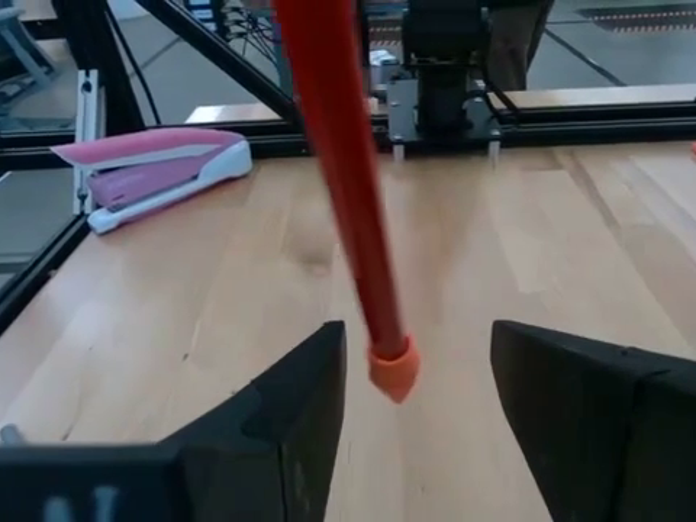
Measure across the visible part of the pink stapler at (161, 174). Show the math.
True span ≈ 6.9 cm
Endpoints: (144, 131), (173, 202)
Span in the image = sqrt((173 - 144)^2 + (202 - 131)^2) = 77 px
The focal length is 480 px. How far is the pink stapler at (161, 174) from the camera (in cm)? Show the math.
Distance from the camera = focal length * true span / span in the image = 480 * 6.9 / 77 = 43.0 cm
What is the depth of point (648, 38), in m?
3.893
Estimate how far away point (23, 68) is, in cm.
231.0
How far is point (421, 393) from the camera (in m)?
0.283
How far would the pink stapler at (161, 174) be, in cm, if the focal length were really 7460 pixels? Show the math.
Distance from the camera = focal length * true span / span in the image = 7460 * 6.9 / 77 = 668.5 cm
